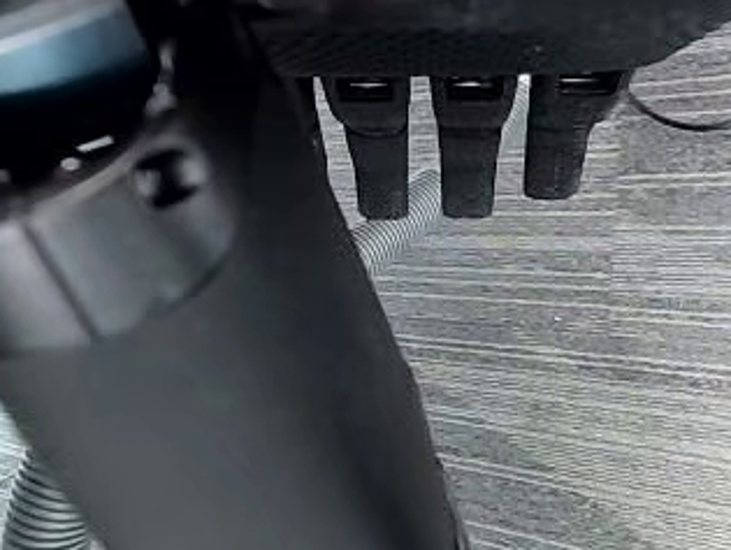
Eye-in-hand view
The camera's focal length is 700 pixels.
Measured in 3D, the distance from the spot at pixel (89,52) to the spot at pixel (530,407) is 0.650 m.
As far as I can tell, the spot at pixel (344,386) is 0.064 m from the camera.
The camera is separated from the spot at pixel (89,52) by 0.053 m.
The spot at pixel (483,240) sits 0.689 m from the camera.
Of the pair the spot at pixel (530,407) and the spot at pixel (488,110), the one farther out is the spot at pixel (530,407).
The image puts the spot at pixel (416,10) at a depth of 0.062 m.
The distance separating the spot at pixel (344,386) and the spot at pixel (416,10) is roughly 0.034 m.
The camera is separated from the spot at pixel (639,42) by 0.079 m.
